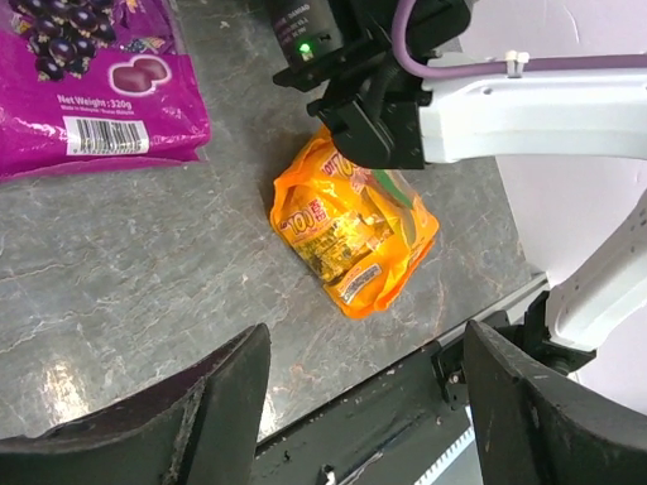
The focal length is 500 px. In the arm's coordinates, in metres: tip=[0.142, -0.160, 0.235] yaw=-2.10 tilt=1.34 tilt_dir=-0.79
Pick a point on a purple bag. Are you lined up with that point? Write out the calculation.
Purple bag: at (78, 62)
Going straight down, the gripper lands at: (87, 393)
Offset right in the image ≈ -0.055 m
Offset up in the image ≈ 0.182 m
Image right, in the arm's axes = (cos(yaw), sin(yaw)) = (cos(-2.10), sin(-2.10)) = (-0.505, -0.863)
Image up, in the arm's axes = (-sin(yaw), cos(yaw)) = (0.863, -0.505)
Move = offset right × image right + offset up × image up = -0.055 × (-0.505, -0.863) + 0.182 × (0.863, -0.505) = (0.185, -0.044) m
Target = tip + move = (0.142, -0.160) + (0.185, -0.044) = (0.327, -0.204) m
Length of the move = √(0.185² + (-0.044)²) = 0.190 m
Lined up (within 0.02 m)? 0.190 ≥ 0.02, so no
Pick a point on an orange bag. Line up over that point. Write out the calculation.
Orange bag: at (356, 222)
Going straight down, the gripper lands at: (87, 393)
Offset right in the image ≈ 0.165 m
Offset up in the image ≈ 0.148 m
Image right, in the arm's axes = (cos(yaw), sin(yaw)) = (cos(-2.10), sin(-2.10)) = (-0.505, -0.863)
Image up, in the arm's axes = (-sin(yaw), cos(yaw)) = (0.863, -0.505)
Move = offset right × image right + offset up × image up = 0.165 × (-0.505, -0.863) + 0.148 × (0.863, -0.505) = (0.044, -0.217) m
Target = tip + move = (0.142, -0.160) + (0.044, -0.217) = (0.186, -0.377) m
Length of the move = √(0.044² + (-0.217)²) = 0.221 m
Lined up already (within 0.02 m)? 0.221 ≥ 0.02, so no
